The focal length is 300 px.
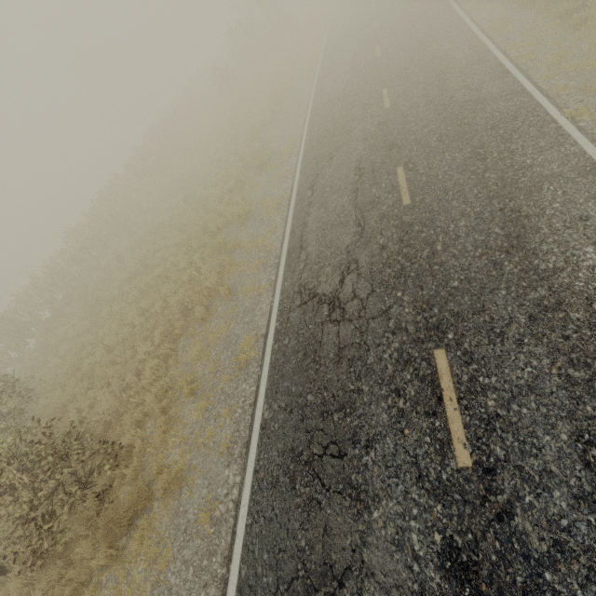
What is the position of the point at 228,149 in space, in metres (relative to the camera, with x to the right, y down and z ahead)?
(-4.04, -8.64, 17.34)

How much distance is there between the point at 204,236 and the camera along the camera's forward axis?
1226 centimetres

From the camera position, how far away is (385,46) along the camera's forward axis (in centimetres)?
1488

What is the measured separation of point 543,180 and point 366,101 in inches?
337

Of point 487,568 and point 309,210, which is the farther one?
point 309,210

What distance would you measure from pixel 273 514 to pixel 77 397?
312 inches

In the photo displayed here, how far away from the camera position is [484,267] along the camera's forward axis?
5602 mm

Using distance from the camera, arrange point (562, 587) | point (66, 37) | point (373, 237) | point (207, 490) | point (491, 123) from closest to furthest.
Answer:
point (562, 587), point (207, 490), point (373, 237), point (491, 123), point (66, 37)

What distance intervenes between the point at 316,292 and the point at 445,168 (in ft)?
15.3

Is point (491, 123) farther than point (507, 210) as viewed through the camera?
Yes

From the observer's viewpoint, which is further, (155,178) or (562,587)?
(155,178)

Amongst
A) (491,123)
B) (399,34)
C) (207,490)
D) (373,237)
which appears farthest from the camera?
(399,34)

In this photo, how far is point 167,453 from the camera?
6.83 meters

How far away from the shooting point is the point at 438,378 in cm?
485

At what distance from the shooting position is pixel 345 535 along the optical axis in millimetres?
4250

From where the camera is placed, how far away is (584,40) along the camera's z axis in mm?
8430

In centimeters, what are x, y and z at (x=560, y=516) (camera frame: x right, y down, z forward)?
(300, 250, 341)

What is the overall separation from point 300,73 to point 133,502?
2441cm

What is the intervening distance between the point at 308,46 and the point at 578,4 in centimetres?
1925

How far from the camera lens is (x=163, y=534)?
5.81 meters

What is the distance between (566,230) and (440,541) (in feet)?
17.9

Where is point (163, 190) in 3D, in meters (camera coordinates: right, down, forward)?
(-8.37, -6.69, 18.53)
